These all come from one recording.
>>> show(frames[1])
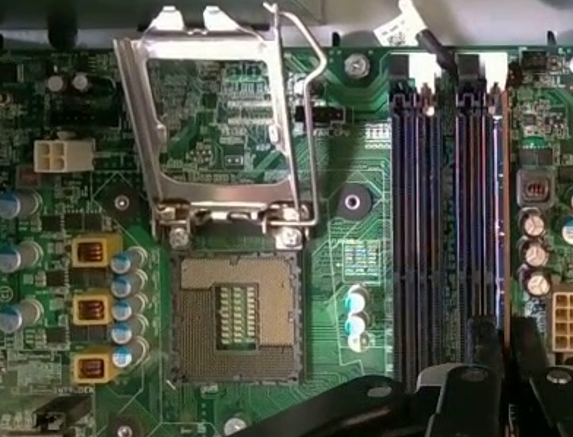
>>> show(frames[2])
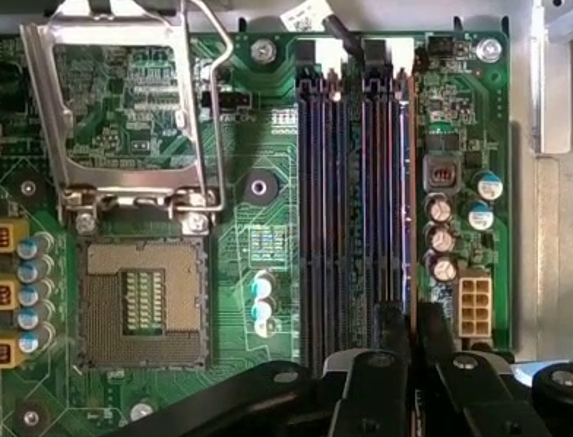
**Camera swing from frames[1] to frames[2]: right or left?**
Right.

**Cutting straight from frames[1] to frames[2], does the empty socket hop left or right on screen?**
Left.

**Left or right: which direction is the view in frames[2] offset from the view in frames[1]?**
Right.

